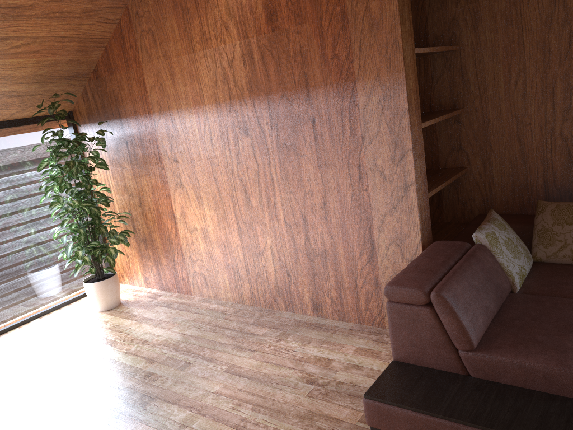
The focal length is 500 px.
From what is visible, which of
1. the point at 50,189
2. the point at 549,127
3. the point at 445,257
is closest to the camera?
the point at 445,257

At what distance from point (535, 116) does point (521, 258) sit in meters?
0.91

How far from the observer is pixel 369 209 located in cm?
276

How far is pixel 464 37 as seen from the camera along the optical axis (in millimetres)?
3006

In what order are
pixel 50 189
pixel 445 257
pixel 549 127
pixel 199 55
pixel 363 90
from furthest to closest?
pixel 50 189 → pixel 199 55 → pixel 549 127 → pixel 363 90 → pixel 445 257

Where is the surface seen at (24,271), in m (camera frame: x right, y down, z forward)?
(-2.14, 0.43, 3.92)

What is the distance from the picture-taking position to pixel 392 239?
273 centimetres

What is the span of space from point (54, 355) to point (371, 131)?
2502 millimetres

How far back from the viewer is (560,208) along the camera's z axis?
8.88 feet

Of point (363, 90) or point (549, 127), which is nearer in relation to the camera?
point (363, 90)

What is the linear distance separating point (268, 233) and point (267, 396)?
3.67 feet

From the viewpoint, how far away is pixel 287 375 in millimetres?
2610

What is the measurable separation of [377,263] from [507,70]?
1.37m

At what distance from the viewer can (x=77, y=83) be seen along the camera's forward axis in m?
3.88

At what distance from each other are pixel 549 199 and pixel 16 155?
3.82 m

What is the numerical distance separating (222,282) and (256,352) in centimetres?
89

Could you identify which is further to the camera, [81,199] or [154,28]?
[81,199]

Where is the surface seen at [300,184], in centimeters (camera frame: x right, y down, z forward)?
(4, -20, 299)

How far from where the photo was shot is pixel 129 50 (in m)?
3.54

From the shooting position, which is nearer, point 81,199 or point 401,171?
point 401,171

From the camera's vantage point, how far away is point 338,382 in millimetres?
2478

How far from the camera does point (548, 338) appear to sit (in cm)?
199

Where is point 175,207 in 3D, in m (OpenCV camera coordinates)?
(-0.90, -0.08, 3.74)
